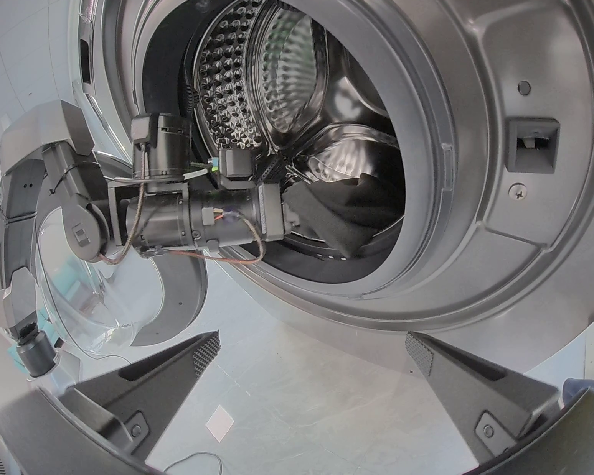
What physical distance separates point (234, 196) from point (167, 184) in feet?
0.198

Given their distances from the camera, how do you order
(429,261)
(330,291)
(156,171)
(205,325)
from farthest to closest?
1. (205,325)
2. (330,291)
3. (156,171)
4. (429,261)

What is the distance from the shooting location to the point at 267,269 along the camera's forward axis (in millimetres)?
295

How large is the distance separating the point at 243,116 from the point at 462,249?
0.499 meters

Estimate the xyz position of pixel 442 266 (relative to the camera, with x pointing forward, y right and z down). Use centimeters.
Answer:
(10.7, 9.2, 1.9)

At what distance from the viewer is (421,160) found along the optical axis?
0.070m

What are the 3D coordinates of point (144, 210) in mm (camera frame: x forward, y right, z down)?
(145, -129, -22)

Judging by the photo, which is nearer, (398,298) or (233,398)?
(398,298)

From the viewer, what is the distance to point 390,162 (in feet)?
1.161

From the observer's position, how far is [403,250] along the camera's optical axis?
0.114 m

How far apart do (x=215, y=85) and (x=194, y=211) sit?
0.360m

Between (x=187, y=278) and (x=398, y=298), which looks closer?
(x=398, y=298)

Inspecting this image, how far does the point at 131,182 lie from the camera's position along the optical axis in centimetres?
14.1

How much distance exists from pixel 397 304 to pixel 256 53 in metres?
0.532

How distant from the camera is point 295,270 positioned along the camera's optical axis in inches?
10.84

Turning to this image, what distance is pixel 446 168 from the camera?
0.067m

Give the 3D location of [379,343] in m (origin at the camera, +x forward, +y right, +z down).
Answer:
(0.257, 0.119, 0.157)

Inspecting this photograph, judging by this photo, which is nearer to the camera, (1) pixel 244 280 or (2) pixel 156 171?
(2) pixel 156 171

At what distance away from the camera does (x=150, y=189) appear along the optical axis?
14.6cm

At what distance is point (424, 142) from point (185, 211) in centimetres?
17.2

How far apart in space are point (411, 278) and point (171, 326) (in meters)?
0.471

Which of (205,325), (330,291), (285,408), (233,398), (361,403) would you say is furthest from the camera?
(205,325)

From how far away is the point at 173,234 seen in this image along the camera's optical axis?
156 millimetres
